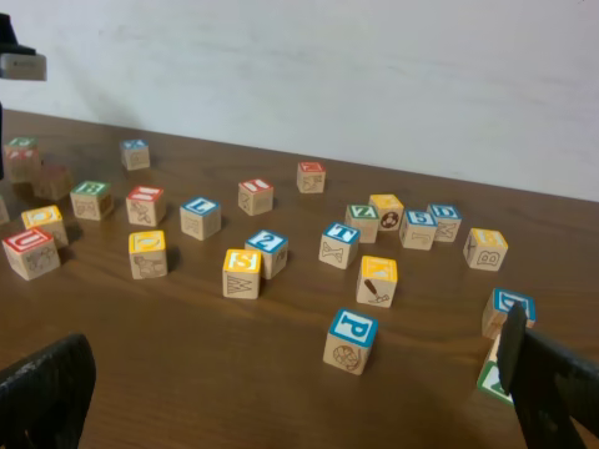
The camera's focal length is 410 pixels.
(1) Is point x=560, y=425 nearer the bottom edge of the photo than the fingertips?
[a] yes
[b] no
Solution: [a] yes
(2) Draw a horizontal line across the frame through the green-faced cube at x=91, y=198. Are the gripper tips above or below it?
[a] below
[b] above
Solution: [a] below
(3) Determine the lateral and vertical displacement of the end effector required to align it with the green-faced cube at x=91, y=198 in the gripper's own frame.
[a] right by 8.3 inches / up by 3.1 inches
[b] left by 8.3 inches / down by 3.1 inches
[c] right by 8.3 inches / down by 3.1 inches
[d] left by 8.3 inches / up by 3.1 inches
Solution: [b] left by 8.3 inches / down by 3.1 inches
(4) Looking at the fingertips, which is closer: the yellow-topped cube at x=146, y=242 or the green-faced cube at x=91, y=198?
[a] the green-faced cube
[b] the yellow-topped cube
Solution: [b] the yellow-topped cube
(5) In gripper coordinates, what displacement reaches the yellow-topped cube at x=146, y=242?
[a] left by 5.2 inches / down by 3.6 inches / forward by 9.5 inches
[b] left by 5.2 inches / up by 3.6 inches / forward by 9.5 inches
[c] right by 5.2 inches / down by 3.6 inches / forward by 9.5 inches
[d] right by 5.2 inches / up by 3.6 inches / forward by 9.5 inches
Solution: [a] left by 5.2 inches / down by 3.6 inches / forward by 9.5 inches
